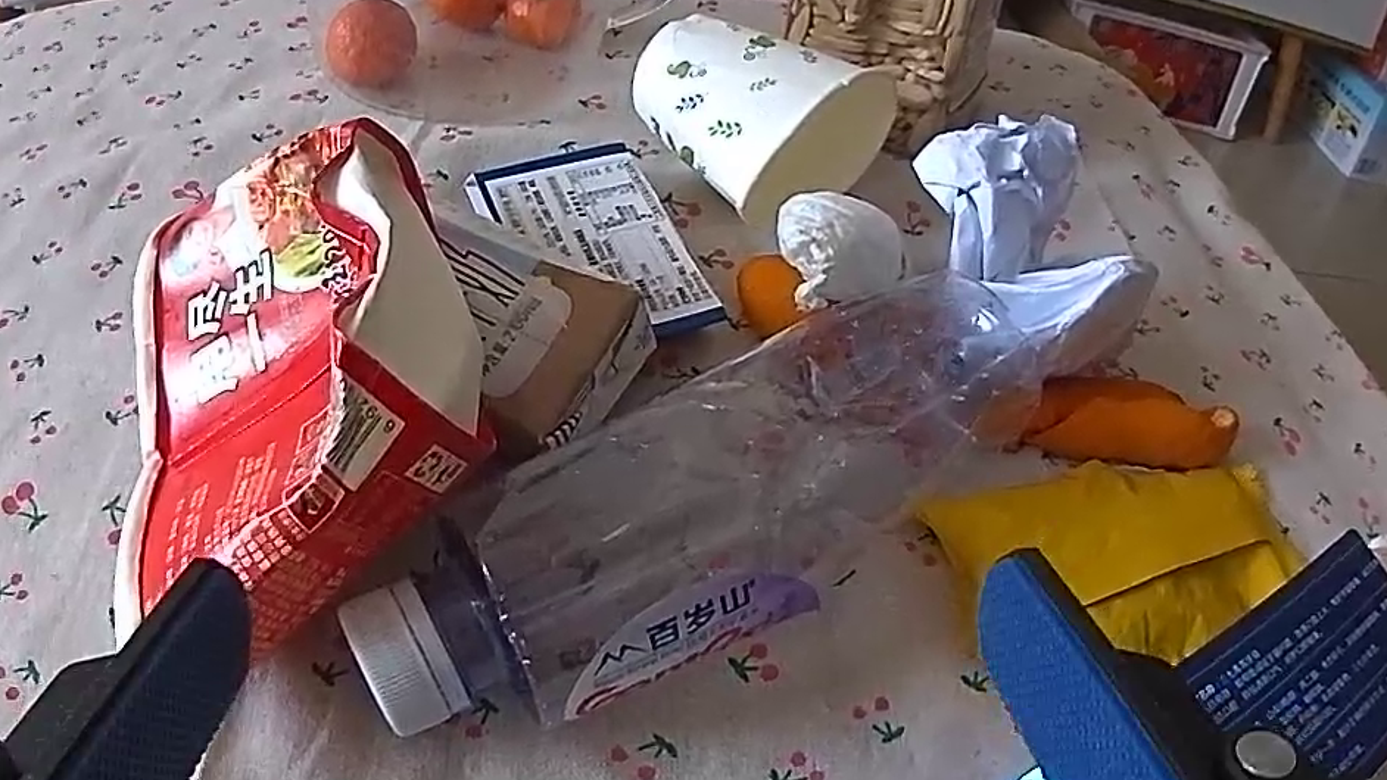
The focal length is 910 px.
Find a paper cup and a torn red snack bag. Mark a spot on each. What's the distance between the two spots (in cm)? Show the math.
Paper cup: at (767, 115), depth ≈ 30.6 cm
Torn red snack bag: at (309, 355), depth ≈ 16.7 cm
Difference across the image ≈ 13.5 cm
Depth difference = 30.6 - 16.7 = 13.9 cm
Distance = √(difference across the image² + depth difference²) = √(13.5² + 13.9²) = 19.4 cm
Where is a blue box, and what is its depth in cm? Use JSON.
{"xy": [1365, 122], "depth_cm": 103.3}
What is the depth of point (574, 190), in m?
0.31
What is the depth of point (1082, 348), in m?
0.24
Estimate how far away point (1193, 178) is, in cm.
39.9
